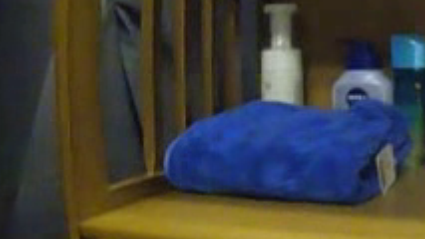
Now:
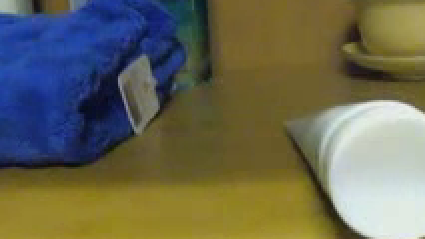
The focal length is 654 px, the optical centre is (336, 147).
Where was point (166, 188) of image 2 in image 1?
[400, 221]
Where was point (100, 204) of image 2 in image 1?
[360, 224]
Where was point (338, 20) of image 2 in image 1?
out of view
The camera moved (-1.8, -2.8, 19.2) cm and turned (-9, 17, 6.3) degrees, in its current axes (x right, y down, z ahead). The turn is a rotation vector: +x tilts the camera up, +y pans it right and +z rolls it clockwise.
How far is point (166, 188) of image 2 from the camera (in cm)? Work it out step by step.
Same point in image 1: (400, 221)
Lens distortion: too large to triangulate
Depth ≈ 24.0 cm
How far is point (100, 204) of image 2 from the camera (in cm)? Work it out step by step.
Same point in image 1: (360, 224)
Lens distortion: too large to triangulate
Depth ≈ 22.6 cm
